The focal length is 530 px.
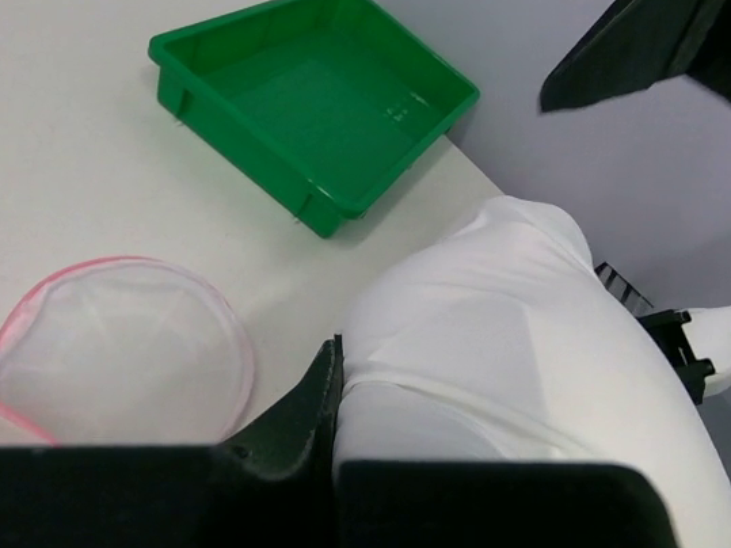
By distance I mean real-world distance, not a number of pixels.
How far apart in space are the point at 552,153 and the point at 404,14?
28.6cm

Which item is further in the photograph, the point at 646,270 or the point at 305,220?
the point at 646,270

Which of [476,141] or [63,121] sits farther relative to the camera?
[476,141]

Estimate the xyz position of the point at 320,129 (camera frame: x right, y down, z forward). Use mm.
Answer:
(-51, -166, 618)

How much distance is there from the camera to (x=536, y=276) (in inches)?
5.67

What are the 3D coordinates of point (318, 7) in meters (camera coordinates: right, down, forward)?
(-0.061, -0.345, 0.696)

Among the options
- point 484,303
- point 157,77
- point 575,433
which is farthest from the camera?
point 157,77

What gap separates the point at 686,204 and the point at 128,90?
0.65 metres

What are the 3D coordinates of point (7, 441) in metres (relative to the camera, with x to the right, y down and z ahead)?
(-0.171, 0.080, 0.252)

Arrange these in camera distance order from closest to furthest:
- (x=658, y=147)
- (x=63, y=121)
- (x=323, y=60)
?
(x=63, y=121) → (x=658, y=147) → (x=323, y=60)

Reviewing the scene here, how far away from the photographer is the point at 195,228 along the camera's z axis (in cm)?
46.3

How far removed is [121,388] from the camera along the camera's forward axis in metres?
0.36

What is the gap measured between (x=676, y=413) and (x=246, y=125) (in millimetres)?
434

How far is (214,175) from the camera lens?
508mm

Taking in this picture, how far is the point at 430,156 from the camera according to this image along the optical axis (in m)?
0.70

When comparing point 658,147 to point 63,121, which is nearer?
point 63,121

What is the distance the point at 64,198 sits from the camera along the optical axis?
1.384ft

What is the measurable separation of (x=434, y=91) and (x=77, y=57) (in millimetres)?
440

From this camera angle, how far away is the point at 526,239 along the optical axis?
16.2 centimetres

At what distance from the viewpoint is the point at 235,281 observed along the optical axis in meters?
0.45

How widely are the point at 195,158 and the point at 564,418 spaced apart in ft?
1.55

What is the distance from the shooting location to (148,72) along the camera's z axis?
545 millimetres

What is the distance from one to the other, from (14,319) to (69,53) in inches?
11.57
